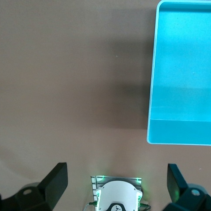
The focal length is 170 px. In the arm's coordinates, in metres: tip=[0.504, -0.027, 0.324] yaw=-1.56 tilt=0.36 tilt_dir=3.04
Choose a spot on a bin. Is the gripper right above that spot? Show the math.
Bin: pixel (186, 132)
Going straight down, the gripper lands at: (129, 72)
Gap right in the image ≈ 0.159 m
Gap up in the image ≈ -0.156 m
Image right, in the arm's axes = (cos(yaw), sin(yaw)) = (cos(-1.56), sin(-1.56)) = (0.011, -1.000)
Image up, in the arm's axes = (-sin(yaw), cos(yaw)) = (1.000, 0.011)
Move = gap right × image right + gap up × image up = 0.159 × (0.011, -1.000) + (-0.156) × (1.000, 0.011) = (-0.154, -0.161) m
New position = tip + move = (0.504, -0.027) + (-0.154, -0.161) = (0.350, -0.188) m
Length of the move = √((-0.154)² + (-0.161)²) = 0.223 m
Lined up (within 0.02 m)? 0.223 ≥ 0.02, so no
